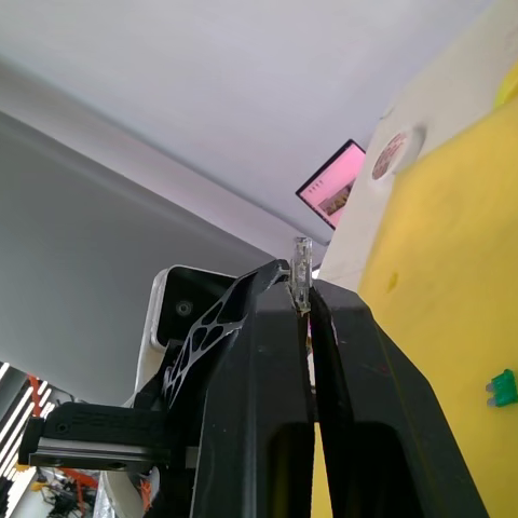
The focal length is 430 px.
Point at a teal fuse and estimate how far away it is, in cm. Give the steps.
Pixel: (503, 387)
Opposite edges: (497, 375), (504, 405)
Size in pixels = √((504 - 497)² + (405 - 375)²) = 31 px
Physical size ≈ 1.7 cm
Depth = focal length · physical size / size in pixels = 430 · 1.7 / 31 = 23.6 cm
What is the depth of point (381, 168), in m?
0.68
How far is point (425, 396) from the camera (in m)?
0.06
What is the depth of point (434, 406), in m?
0.06
